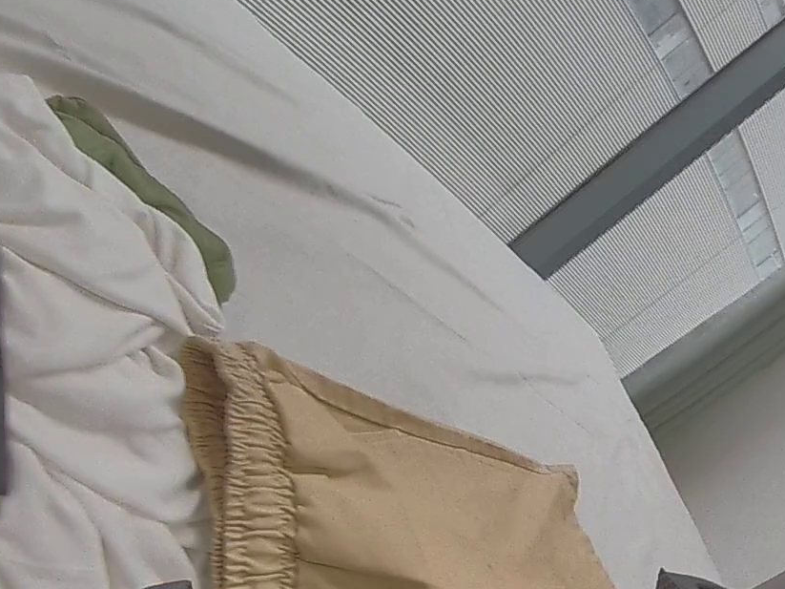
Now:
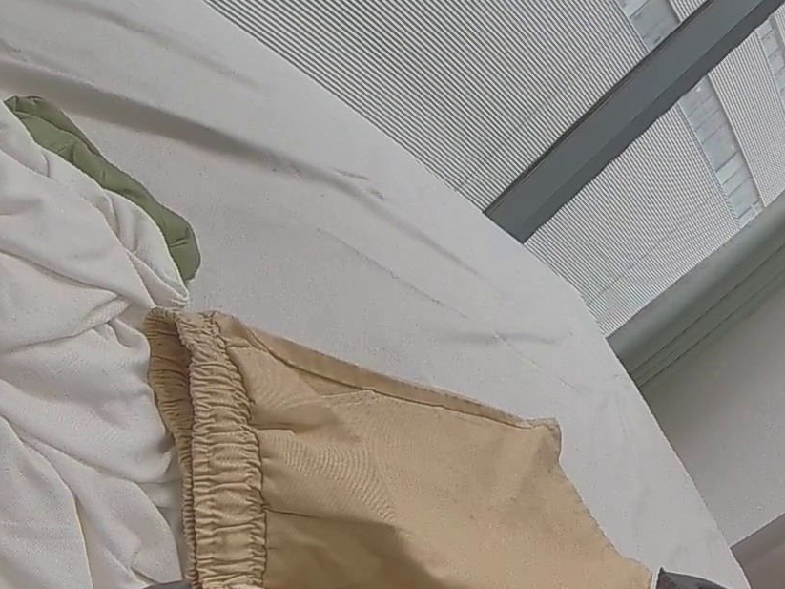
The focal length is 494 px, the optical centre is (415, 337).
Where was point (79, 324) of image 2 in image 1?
[113, 349]
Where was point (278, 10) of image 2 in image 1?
[320, 30]
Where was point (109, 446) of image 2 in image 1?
[137, 483]
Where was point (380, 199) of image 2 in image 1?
[410, 230]
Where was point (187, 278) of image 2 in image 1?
[222, 302]
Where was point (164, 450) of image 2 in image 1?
[193, 488]
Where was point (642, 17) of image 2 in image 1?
[674, 61]
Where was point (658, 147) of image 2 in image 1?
[685, 194]
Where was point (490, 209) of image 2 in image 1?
[515, 244]
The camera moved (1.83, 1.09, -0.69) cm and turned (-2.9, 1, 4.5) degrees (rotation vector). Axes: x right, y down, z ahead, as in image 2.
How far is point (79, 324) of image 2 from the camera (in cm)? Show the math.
Match in image 1: (113, 349)
Lens distortion: too large to triangulate
Depth ≈ 17.9 cm
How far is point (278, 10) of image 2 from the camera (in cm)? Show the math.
Match in image 1: (320, 30)
Lens distortion: too large to triangulate
Depth ≈ 100.8 cm
